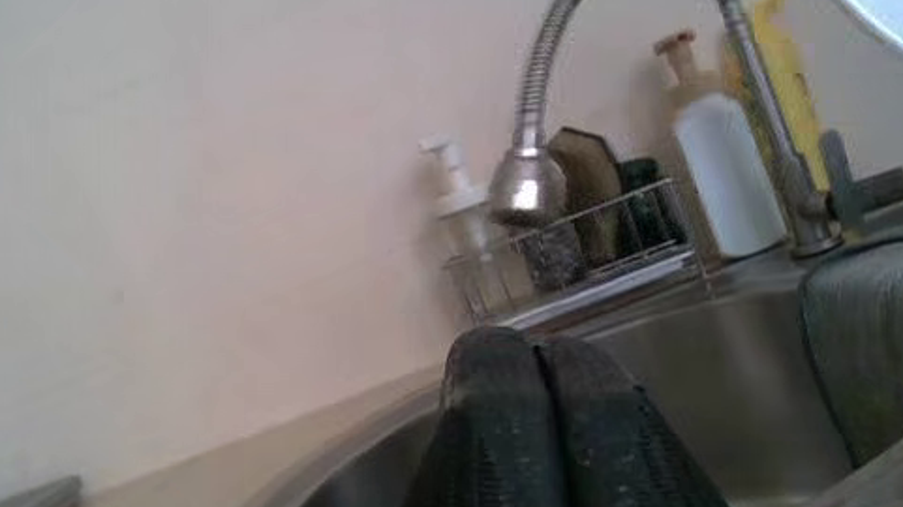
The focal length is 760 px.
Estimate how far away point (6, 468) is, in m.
0.729
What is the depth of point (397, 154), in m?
0.663
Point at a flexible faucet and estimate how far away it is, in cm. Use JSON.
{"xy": [528, 194], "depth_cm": 41.2}
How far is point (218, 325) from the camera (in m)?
0.690
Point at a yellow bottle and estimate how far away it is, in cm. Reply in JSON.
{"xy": [804, 113], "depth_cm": 59.7}
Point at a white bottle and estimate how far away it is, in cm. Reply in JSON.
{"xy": [712, 128], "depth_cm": 58.7}
